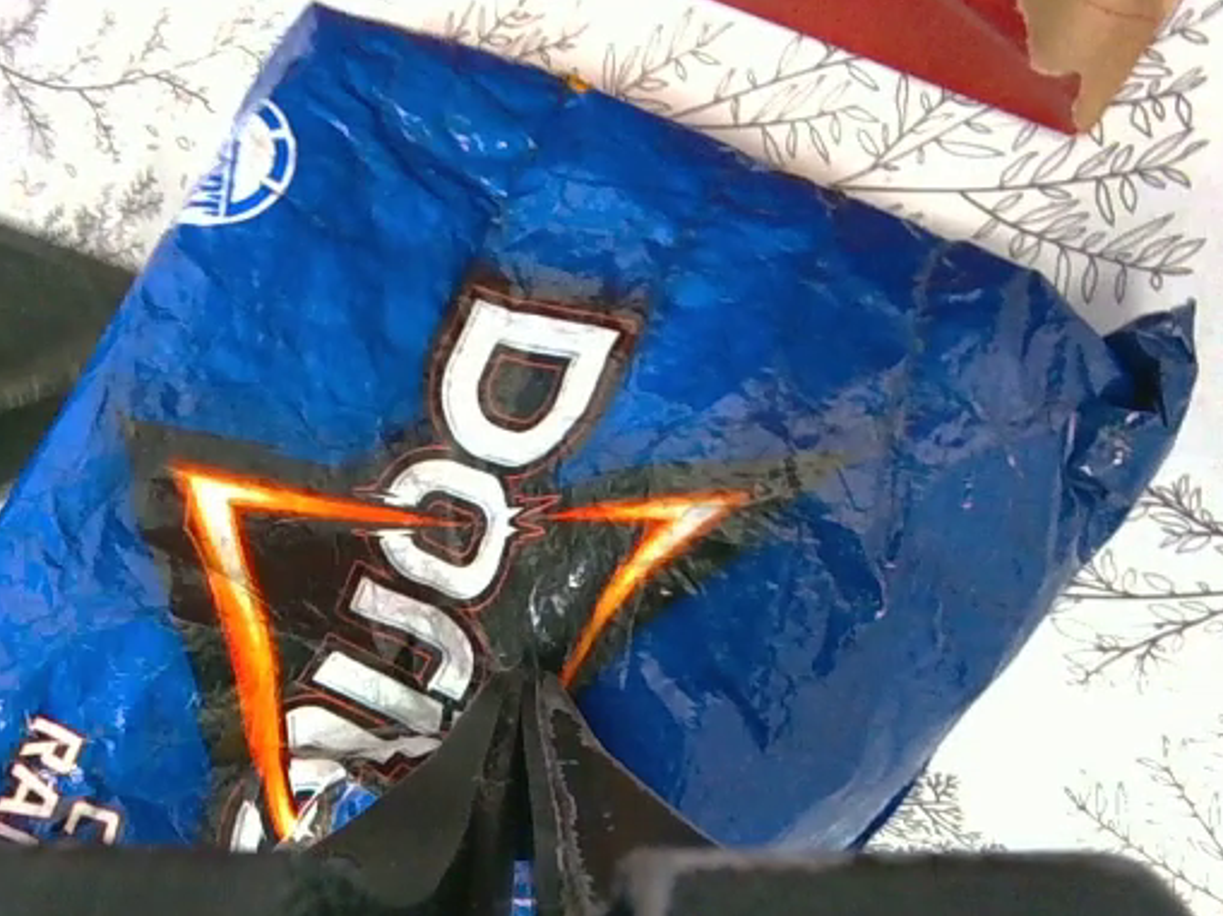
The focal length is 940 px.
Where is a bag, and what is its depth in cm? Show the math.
Pixel: (488, 373)
Edges: (77, 388), (958, 713)
Apparent span = √((958 - 77)² + (713 - 388)²) = 939 px
Physical span ≈ 14.0 cm
Distance = focal length × physical span / apparent span = 940 × 14.0 / 939 = 14.0 cm
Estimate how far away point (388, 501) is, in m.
0.144
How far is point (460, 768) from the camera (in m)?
0.102
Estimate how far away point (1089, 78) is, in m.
0.134
